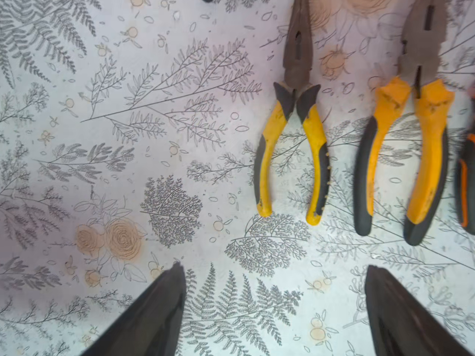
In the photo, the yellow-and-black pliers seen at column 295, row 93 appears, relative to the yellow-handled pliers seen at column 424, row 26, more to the left.
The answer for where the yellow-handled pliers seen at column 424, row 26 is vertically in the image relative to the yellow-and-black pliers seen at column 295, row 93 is up.
